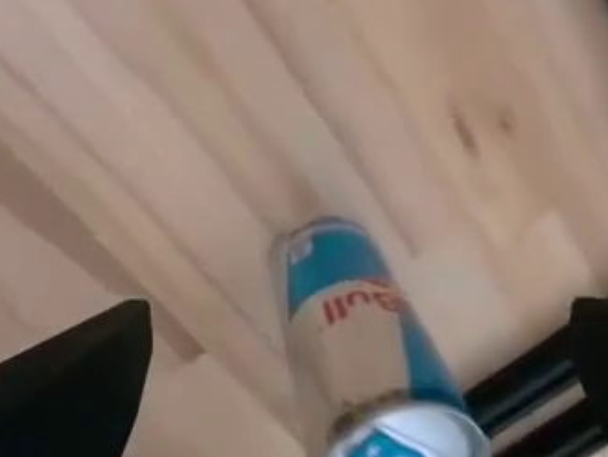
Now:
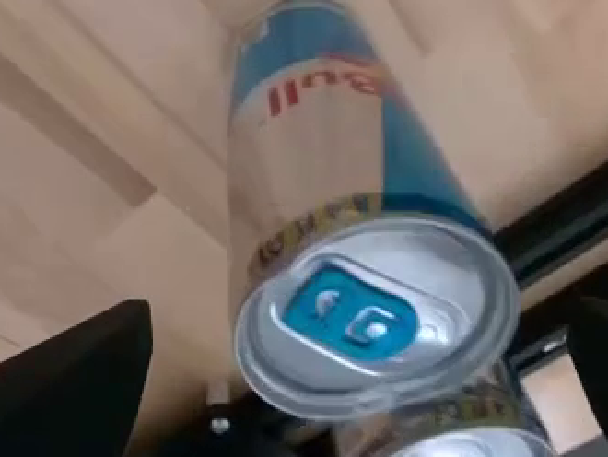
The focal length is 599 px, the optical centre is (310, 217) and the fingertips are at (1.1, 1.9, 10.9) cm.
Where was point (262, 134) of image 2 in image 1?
[322, 338]
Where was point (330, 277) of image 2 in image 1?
[377, 438]
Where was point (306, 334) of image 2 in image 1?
out of view
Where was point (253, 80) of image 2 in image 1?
[307, 290]
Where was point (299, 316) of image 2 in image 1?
out of view
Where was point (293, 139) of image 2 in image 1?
[346, 344]
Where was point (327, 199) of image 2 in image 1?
[375, 390]
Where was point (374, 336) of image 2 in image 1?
out of view
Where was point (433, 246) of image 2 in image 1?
[440, 420]
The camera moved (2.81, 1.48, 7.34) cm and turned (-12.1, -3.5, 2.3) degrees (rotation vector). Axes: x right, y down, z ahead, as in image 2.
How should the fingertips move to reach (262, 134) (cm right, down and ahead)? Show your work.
Match in image 1: (322, 338)
Lens distortion: small
With the camera's turn undone = (322, 338) rotated by (12.1, 3.5, -2.3) degrees = (360, 209)
Shift in x = 360 - 262 = 98 px
Pixels from centre = 360 - 310 = 50 px
Depth = (focal length * move right - pixels from centre * move ahead) / shift = (599 * 2.81 - 50 * 7.34) / 98 = (1683.19 - 367) / 98 = 1316.19 / 98 = 13.4 cm
Right of the camera = (x - centre x) * depth / focal length = (262 - 310) * 13.4 / 599 = -1.1 cm
Down from the camera = (y - centre y) * depth / focal length = (134 - 217) * 13.4 / 599 = -1.9 cm
From the fingertips = (right, down, depth) - fingertips = (-1.1, -1.9, 13.4) - (1.1, 1.9, 10.9) = (-2.2, -3.8, 2.5) cm
If I closed now, would that point be between the fingertips? no
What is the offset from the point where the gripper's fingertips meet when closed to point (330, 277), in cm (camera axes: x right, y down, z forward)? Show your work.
Match in image 1: (377, 438)
Lens distortion: small
With the camera's turn undone = (377, 438) rotated by (12.1, 3.5, -2.3) degrees = (416, 301)
Shift in x = 416 - 330 = 86 px
Pixels from centre = 416 - 310 = 106 px
Depth = (focal length * move right - pixels from centre * move ahead) / shift = (599 * 2.81 - 106 * 7.34) / 86 = (1683.19 - 778.04) / 86 = 905.15 / 86 = 10.5 cm
Right of the camera = (x - centre x) * depth / focal length = (330 - 310) * 10.5 / 599 = 0.4 cm
Down from the camera = (y - centre y) * depth / focal length = (277 - 217) * 10.5 / 599 = 1.1 cm
From the fingertips = (right, down, depth) - fingertips = (0.4, 1.1, 10.5) - (1.1, 1.9, 10.9) = (-0.7, -0.8, -0.4) cm
If I closed now, would that point be between the fingertips? yes
